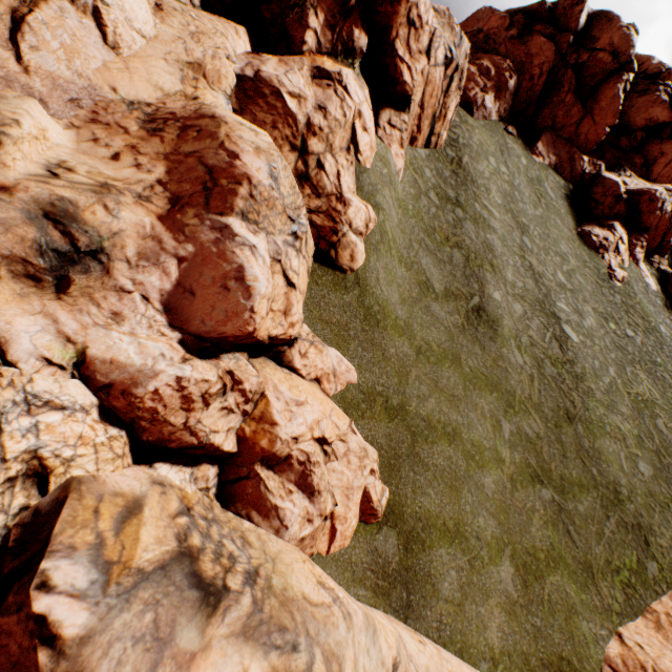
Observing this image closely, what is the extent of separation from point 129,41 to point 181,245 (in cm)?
662

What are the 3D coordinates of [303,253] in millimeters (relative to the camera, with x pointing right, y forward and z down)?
(-929, 9742, -2390)

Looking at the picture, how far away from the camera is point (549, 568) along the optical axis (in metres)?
13.9

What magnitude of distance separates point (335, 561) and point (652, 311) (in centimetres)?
3468

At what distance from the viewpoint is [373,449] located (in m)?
11.4

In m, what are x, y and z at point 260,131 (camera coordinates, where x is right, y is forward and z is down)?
(-2.05, 9.18, -5.58)

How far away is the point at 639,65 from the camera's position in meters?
39.3

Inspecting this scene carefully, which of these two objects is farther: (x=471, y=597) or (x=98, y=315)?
(x=471, y=597)

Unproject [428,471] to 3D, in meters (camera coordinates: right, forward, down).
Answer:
(3.46, 12.52, 5.07)

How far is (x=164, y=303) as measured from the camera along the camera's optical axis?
7.21m

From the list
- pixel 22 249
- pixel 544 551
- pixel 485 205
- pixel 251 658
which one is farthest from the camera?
pixel 485 205

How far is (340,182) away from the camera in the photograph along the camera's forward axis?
13602mm

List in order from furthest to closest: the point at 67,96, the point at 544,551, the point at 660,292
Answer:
1. the point at 660,292
2. the point at 544,551
3. the point at 67,96

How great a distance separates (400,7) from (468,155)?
10.7m

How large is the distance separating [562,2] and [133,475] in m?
48.8

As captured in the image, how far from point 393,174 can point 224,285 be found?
13.0m

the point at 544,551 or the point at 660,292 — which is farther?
the point at 660,292

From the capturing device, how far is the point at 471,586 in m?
11.8

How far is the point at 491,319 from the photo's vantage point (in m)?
18.3

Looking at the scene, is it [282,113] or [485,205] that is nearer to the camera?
[282,113]

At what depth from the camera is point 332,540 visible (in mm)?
9797

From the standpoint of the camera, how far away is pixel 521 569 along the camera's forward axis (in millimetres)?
13289

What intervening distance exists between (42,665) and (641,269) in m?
44.0
